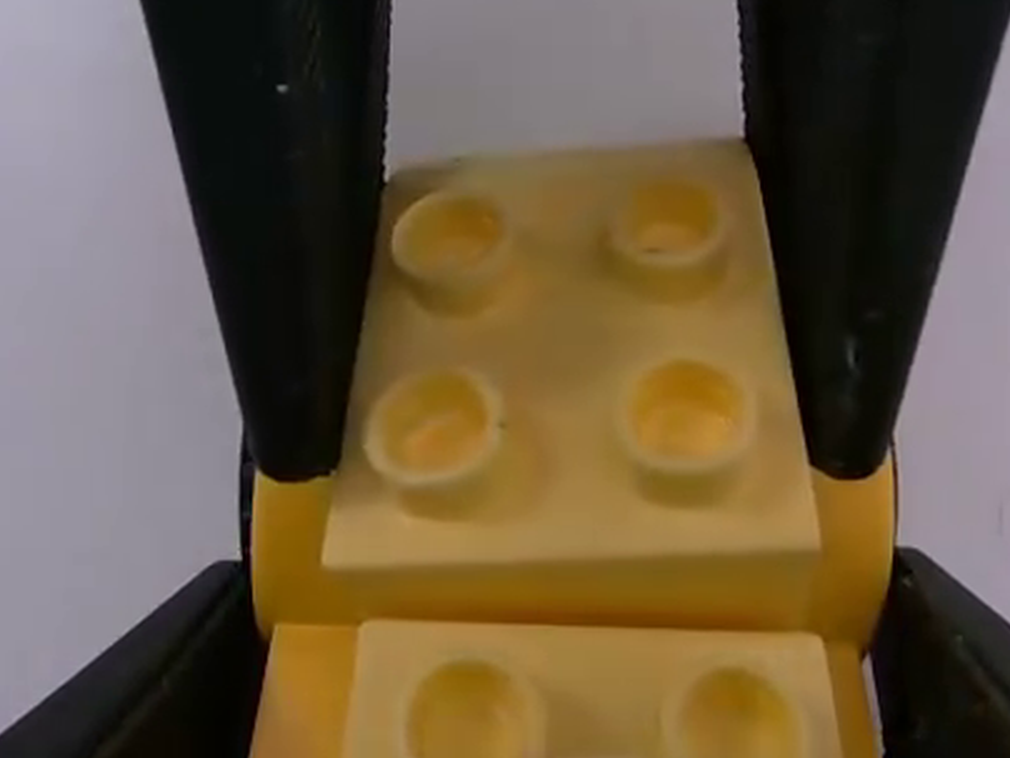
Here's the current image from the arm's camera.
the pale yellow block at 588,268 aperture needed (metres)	0.032
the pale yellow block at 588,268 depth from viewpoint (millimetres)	76
